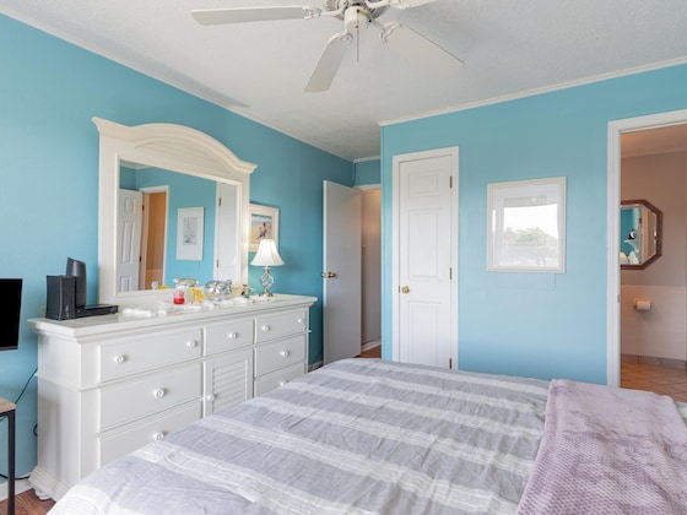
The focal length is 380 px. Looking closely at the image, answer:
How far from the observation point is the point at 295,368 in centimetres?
291

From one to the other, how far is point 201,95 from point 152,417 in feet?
7.25

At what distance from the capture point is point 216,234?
2.90 metres

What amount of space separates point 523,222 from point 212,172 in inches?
92.5

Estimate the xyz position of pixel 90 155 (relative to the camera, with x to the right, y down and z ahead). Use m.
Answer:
(-1.45, -0.59, 2.16)

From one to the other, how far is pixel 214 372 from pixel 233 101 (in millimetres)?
2016

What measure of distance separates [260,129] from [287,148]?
37 centimetres

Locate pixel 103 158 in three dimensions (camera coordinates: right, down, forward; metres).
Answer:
(-1.38, -0.57, 2.16)

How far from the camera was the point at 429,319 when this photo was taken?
3224 mm

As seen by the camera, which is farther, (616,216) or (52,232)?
(616,216)

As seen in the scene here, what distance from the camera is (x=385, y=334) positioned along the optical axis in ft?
11.3

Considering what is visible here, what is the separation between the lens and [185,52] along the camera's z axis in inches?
87.6

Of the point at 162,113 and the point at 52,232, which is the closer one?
the point at 52,232

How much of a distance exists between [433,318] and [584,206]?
1.38m

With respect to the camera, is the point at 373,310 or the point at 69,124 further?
the point at 373,310

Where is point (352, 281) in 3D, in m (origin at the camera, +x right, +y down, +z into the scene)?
(0.11, 0.28, 4.42)

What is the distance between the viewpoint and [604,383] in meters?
2.59

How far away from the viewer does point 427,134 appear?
3.26 meters

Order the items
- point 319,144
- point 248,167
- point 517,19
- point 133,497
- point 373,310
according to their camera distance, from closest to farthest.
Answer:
point 133,497 → point 517,19 → point 248,167 → point 319,144 → point 373,310

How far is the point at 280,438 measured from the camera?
3.65 ft

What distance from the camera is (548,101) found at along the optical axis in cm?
278

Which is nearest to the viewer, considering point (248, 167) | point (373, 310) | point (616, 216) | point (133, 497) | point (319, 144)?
point (133, 497)

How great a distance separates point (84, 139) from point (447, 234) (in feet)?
8.49
